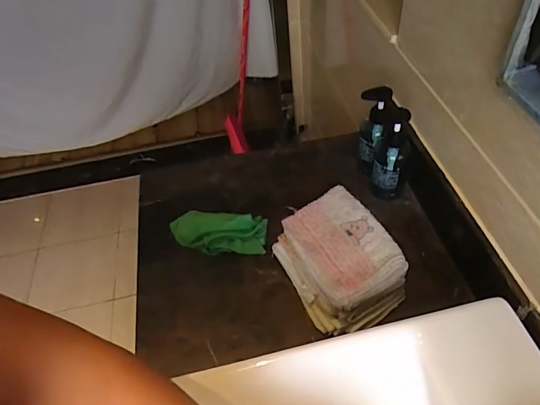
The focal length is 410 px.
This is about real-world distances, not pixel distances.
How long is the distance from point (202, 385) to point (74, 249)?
1.387 m

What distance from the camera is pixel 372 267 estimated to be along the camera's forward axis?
0.546 meters

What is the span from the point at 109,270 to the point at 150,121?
1.884 feet

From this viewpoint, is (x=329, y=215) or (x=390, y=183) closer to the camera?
(x=329, y=215)

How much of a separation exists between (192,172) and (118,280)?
2.968ft

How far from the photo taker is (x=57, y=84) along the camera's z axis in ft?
4.681

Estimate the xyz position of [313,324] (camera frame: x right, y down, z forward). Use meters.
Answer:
(0.065, 0.179, 0.606)

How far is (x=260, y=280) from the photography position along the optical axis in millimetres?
660

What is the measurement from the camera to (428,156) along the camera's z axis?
2.345 ft

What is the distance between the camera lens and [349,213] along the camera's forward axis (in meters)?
0.602

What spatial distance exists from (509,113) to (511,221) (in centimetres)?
13.5

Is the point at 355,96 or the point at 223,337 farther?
the point at 355,96

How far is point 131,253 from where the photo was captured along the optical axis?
5.219 ft

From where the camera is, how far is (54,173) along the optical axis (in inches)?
73.86

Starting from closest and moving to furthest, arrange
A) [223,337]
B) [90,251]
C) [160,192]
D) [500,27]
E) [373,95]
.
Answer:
[500,27], [223,337], [373,95], [160,192], [90,251]

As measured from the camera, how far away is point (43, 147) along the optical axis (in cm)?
150.4

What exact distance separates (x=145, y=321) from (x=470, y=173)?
52.4 cm

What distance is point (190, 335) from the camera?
0.601 meters

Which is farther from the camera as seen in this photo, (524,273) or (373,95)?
(373,95)

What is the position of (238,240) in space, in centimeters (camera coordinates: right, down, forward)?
(-5.0, 6.3, 68.5)

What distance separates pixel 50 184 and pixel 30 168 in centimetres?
14.4

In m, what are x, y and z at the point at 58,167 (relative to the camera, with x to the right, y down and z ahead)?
(-0.931, -0.156, 1.891)

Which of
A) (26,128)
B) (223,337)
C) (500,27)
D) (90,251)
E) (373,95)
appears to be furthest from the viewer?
(90,251)
